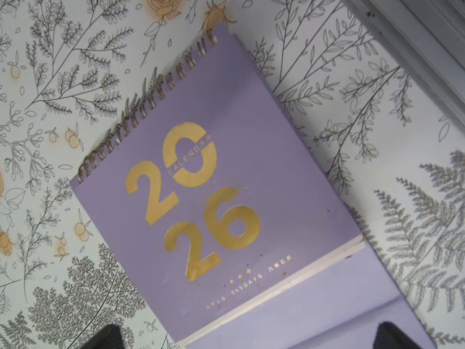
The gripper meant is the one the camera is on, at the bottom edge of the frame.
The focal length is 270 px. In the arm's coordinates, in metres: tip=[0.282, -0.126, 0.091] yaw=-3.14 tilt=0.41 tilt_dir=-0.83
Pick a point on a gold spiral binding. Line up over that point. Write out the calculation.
Gold spiral binding: at (112, 137)
Where the gripper would land: (279, 257)
Gap right in the image ~ -0.117 m
Gap up in the image ~ 0.066 m
Image right, in the arm's axes = (cos(yaw), sin(yaw)) = (cos(-3.14), sin(-3.14)) = (-1.000, -0.002)
Image up, in the arm's axes = (-sin(yaw), cos(yaw)) = (0.002, -1.000)
Move = gap right * image right + gap up * image up = -0.117 * (-1.000, -0.002) + 0.066 * (0.002, -1.000) = (0.117, -0.066) m
Target = tip + move = (0.282, -0.126) + (0.117, -0.066) = (0.399, -0.192) m
Distance to move = sqrt(0.117**2 + (-0.066)**2) = 0.134 m
Lined up before the move (within 0.02 m)? 0.134 >= 0.02, so no
